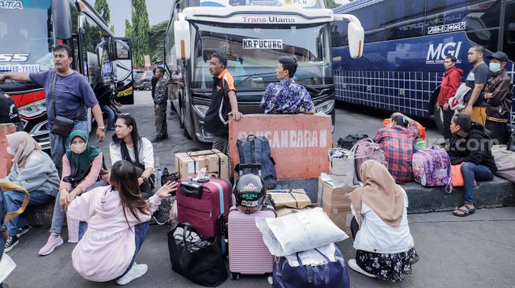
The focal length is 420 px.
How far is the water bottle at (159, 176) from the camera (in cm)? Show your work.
Edge pixels: (159, 166), (157, 188)
Real span: about 28.9 cm
Apparent span = sqrt((159 - 157)^2 + (188 - 166)^2) = 22 px
Distance = focal length * real span / apparent span = 420 * 28.9 / 22 = 551.7 cm
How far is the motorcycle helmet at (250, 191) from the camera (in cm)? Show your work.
Edge pixels: (250, 173), (250, 213)
Real span: about 34.3 cm
Apparent span = 213 - 173 = 40 px
Distance = focal length * real span / apparent span = 420 * 34.3 / 40 = 360.1 cm
